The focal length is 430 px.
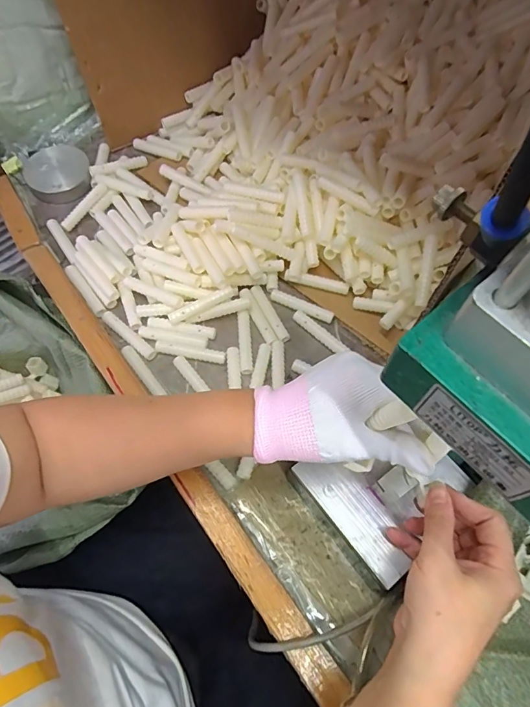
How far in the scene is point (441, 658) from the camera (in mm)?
254

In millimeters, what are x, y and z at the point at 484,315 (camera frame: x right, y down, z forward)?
(73, -13, 142)

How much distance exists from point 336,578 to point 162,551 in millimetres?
190

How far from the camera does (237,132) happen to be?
58.8cm

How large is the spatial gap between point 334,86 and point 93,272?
15.66 inches

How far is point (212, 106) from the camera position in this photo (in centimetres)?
62.9

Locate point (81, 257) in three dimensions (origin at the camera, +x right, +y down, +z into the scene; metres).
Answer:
(-0.226, -0.118, 0.529)

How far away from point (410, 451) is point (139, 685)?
0.279 meters

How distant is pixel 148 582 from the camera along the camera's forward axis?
0.445m

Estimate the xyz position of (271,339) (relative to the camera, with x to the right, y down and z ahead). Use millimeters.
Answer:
(7, -16, 490)

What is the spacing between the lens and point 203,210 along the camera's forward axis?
53.9 centimetres

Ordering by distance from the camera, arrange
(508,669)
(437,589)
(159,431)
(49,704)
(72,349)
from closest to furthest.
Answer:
(49,704)
(437,589)
(159,431)
(508,669)
(72,349)

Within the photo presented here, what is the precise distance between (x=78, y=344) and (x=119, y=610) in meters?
0.275

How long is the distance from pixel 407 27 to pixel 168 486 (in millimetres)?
648

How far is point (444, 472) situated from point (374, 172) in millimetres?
346

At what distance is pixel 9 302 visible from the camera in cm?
50.8

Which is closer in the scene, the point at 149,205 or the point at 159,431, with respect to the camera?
the point at 159,431

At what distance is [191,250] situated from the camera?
0.543m

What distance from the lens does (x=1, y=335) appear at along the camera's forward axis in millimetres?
579

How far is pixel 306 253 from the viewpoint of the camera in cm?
51.9

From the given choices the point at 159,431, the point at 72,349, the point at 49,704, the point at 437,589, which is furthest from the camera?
the point at 72,349

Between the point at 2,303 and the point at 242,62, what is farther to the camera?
the point at 242,62

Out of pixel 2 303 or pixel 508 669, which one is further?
pixel 2 303
